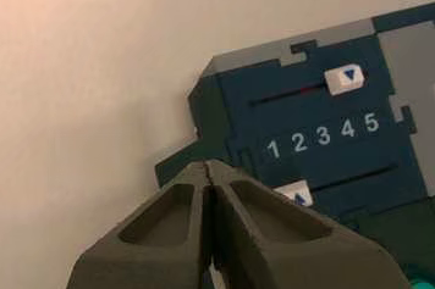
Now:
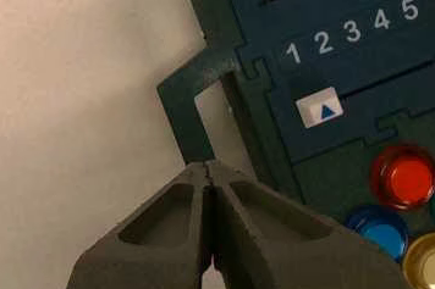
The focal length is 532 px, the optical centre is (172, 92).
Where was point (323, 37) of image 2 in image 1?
[299, 138]
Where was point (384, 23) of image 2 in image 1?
[350, 132]
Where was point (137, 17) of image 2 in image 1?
[139, 110]
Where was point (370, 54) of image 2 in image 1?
[338, 156]
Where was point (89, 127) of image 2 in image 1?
[84, 203]
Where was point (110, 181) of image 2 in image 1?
hidden
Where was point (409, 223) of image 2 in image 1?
out of view
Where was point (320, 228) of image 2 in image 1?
on the gripper
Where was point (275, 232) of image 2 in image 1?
on the gripper
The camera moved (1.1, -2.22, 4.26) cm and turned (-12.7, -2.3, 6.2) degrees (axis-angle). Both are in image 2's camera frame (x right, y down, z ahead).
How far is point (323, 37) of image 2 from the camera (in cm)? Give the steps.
Match in image 1: (299, 138)
Lens distortion: small
With the camera's turn undone = (299, 138) rotated by (12.7, 2.3, -6.2) degrees = (321, 4)
Parallax in y = 4 − 37 = -33 px
Pixels from centre = 4 − 92 = -88 px
Depth = (focal length × move down − pixels from centre × move ahead) / parallax = (532 × (-2.22) − (-88) × 4.26) / (-33) = (-1181.04 − (-374.88)) / (-33) = -806.16 / (-33) = 24.4 cm
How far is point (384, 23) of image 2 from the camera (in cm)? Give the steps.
Match in image 1: (350, 132)
Lens distortion: small
With the camera's turn undone = (350, 132) rotated by (12.7, 2.3, -6.2) degrees = (373, -8)
Parallax in y = -8 − 23 = -31 px
Pixels from centre = -8 − 92 = -100 px
Depth = (focal length × move down − pixels from centre × move ahead) / parallax = (532 × (-2.22) − (-100) × 4.26) / (-31) = (-1181.04 − (-426)) / (-31) = -755.04 / (-31) = 24.4 cm
